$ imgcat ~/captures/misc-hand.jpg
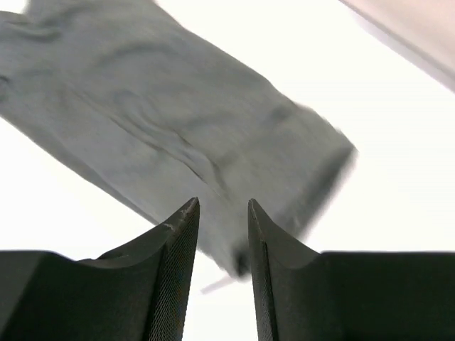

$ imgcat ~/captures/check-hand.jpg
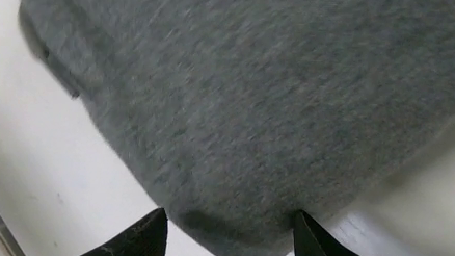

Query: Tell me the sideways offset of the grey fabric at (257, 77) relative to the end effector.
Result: I'd say 1.0cm right.
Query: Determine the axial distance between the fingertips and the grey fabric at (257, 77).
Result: Looks like 3.2cm.
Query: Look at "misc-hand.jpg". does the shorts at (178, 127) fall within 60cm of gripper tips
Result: yes
